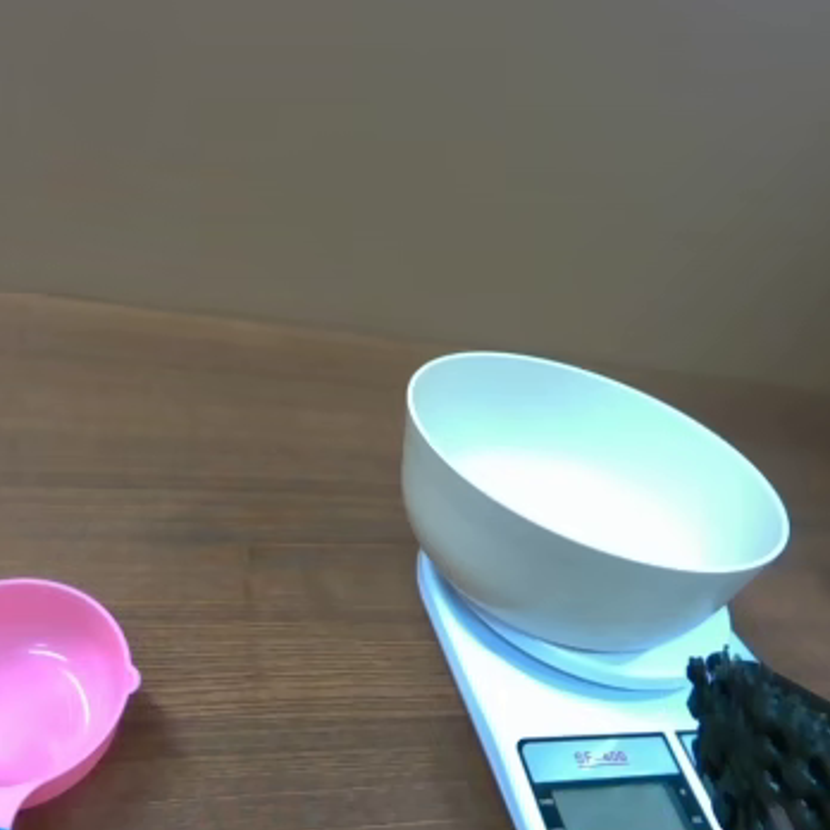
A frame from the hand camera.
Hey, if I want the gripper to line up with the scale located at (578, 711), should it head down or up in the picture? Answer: down
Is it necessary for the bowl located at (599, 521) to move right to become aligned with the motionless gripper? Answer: no
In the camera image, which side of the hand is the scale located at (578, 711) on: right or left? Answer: right
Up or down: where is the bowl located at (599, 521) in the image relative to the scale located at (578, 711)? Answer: up
